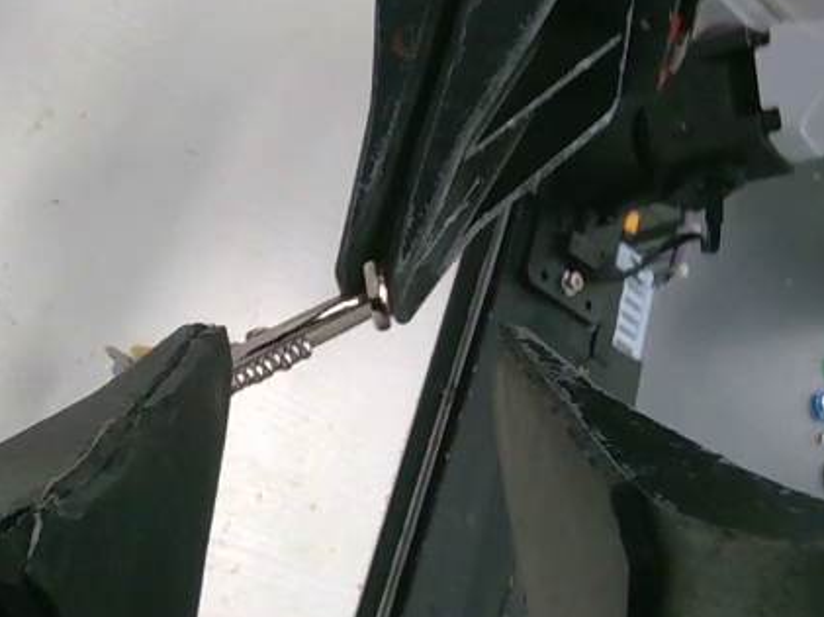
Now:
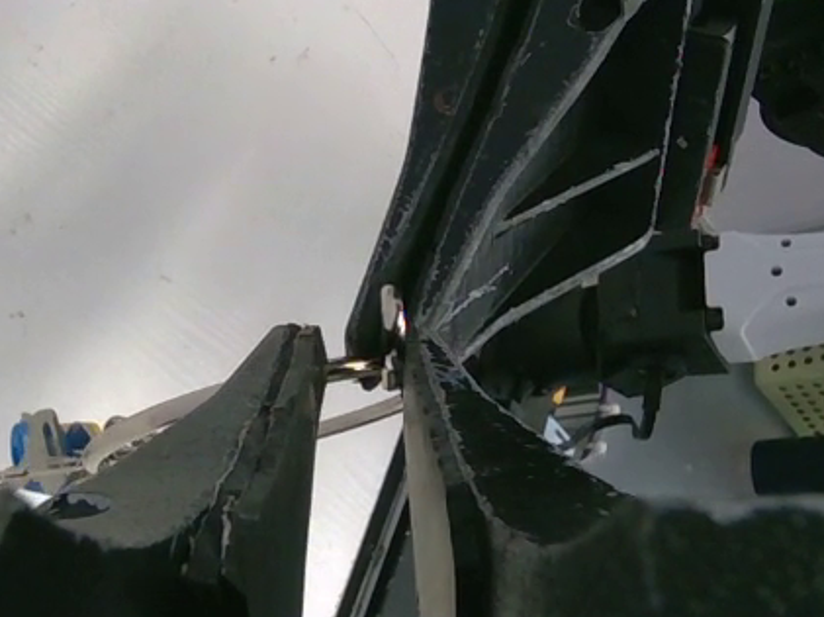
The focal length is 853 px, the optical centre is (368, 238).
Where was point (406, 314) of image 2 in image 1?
moved
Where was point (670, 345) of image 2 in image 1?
[727, 154]
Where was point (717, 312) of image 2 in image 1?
[772, 113]
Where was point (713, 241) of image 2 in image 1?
[763, 37]
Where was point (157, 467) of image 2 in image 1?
on the gripper
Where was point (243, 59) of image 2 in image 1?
out of view
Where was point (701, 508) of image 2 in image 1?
on the gripper
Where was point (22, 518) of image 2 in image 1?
on the gripper
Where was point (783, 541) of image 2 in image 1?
on the gripper
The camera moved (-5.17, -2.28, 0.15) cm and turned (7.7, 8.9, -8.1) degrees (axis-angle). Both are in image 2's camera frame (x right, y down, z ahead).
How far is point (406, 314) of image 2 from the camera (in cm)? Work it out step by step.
Same point in image 1: it moved, so can't triangulate
Estimated depth ~ 16.4 cm
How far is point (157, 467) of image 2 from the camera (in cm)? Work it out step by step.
Same point in image 1: it moves with the camera, so can't triangulate
Estimated depth ~ 8.3 cm
